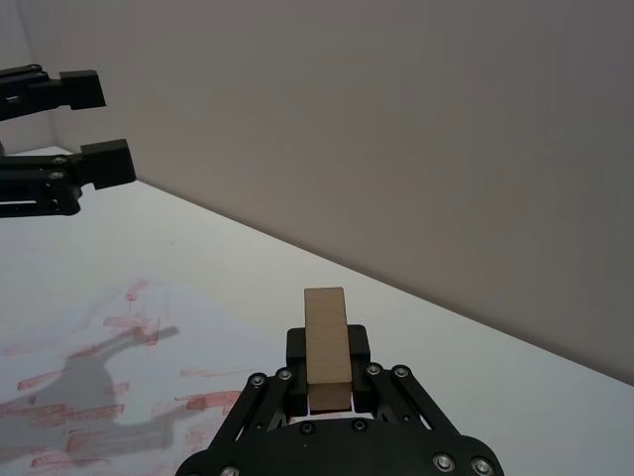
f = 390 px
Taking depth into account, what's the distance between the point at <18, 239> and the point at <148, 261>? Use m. 0.162
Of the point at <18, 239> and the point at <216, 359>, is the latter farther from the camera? no
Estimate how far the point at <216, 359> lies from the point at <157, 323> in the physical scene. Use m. 0.071
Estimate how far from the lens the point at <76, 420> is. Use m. 0.263
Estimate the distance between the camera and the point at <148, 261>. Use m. 0.426
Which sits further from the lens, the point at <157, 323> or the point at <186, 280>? point at <186, 280>
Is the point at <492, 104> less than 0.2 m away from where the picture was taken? no
